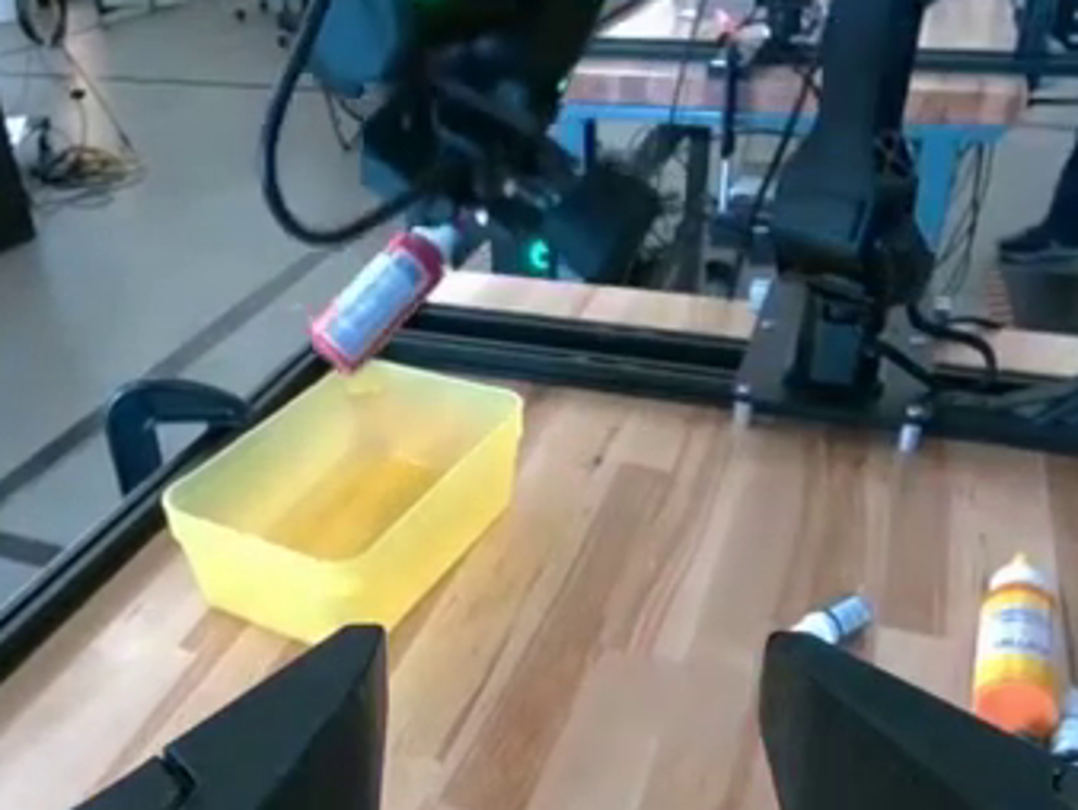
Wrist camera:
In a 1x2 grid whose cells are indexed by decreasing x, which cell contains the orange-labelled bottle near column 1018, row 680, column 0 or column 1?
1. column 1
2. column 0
2
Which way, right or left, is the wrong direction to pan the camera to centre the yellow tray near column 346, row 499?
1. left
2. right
2
